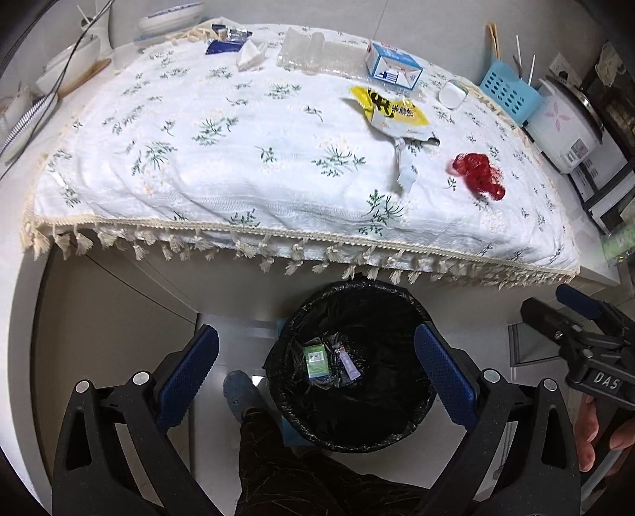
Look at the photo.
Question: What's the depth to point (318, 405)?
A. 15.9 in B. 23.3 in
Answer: A

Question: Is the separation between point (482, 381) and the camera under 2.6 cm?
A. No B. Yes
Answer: A

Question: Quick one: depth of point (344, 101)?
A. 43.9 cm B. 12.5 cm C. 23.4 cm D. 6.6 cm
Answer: C

